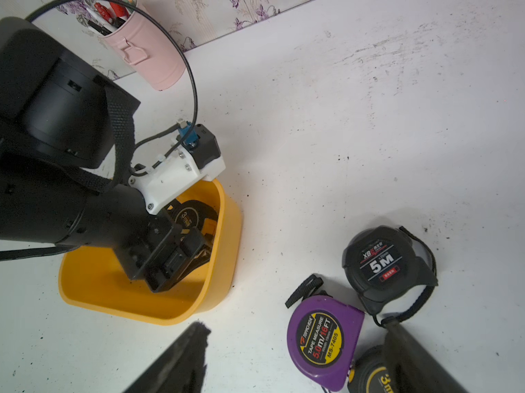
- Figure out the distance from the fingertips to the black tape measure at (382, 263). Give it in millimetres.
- Something like 147 millimetres.
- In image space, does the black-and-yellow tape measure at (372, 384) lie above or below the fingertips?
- The black-and-yellow tape measure at (372, 384) appears below the fingertips in the image.
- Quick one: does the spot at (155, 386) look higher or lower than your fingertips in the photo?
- In the photo, the spot at (155, 386) appears lower than the fingertips.
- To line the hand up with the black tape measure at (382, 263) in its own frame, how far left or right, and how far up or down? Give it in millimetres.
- The gripper should go 85 millimetres to the right and 54 millimetres down.
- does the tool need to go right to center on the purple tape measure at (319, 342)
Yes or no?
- Yes.
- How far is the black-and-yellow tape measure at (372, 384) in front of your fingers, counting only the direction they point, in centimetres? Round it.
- About 5 centimetres.
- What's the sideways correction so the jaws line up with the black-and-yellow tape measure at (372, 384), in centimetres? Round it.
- Roughly 7 centimetres to the right.
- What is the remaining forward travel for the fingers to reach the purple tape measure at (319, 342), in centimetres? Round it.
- Around 8 centimetres forward.
